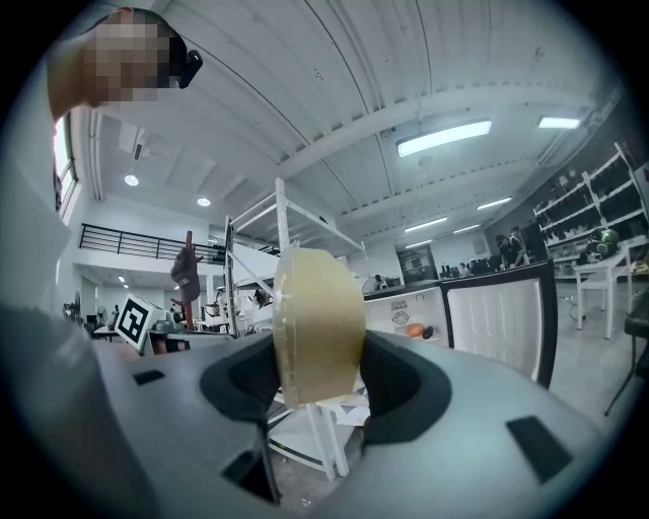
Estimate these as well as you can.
The estimated depth of the point at column 437, row 153 from the camera is 1.7 m.
From where the picture was taken, the point at column 385, row 224 is about 4.3 m away.
The camera sees the point at column 335, row 124 at a depth of 1.3 m.
